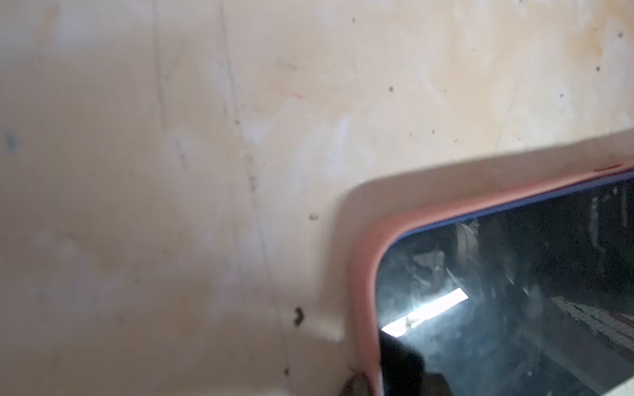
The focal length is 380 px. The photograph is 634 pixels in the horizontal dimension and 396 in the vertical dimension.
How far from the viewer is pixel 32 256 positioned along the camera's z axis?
7.9 cm

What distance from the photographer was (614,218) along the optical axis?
10.7 centimetres

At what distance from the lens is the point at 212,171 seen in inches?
3.37

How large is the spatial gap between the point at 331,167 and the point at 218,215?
27 mm

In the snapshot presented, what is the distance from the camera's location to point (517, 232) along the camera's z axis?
0.10 meters

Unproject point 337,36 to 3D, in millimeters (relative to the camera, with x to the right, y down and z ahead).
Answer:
(6, -36, 90)

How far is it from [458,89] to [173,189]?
0.08m

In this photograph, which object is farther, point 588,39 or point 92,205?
point 588,39

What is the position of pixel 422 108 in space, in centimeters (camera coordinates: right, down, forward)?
(2.9, -2.3, 9.9)

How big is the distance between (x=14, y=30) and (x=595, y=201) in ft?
0.47

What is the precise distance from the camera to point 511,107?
0.11 metres

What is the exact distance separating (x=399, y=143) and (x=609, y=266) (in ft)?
0.27

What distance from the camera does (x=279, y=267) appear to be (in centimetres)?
9.2

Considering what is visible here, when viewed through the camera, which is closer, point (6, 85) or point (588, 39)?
point (6, 85)

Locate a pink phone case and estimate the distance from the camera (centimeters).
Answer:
(364, 270), 8.9 centimeters

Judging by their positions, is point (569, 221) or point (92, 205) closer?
point (92, 205)

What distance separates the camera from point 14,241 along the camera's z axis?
0.08 m

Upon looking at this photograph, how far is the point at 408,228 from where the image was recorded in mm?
88
